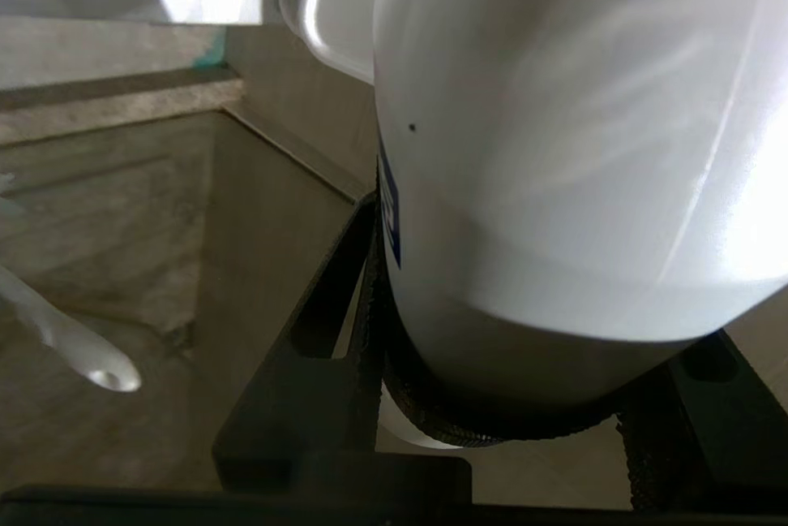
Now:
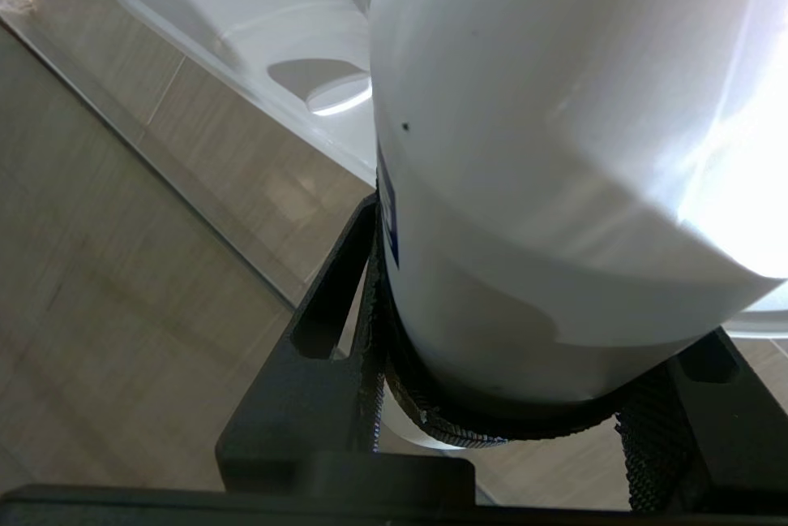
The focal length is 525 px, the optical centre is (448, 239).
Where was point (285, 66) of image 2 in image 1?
hidden
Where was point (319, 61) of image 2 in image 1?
hidden
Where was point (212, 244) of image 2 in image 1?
hidden
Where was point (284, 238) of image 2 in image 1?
hidden
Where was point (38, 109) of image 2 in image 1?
[261, 174]
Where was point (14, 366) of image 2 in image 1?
hidden
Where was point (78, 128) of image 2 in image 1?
[292, 182]
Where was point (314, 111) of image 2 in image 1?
hidden
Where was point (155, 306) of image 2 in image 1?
hidden
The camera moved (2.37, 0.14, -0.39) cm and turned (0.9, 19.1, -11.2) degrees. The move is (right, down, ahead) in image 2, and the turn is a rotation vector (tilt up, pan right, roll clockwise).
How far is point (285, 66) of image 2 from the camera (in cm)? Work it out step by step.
In image 1: hidden, so can't triangulate
Depth by eye ~ 28.5 cm
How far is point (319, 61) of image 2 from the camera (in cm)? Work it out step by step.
In image 1: hidden, so can't triangulate
Depth by eye ~ 28.0 cm
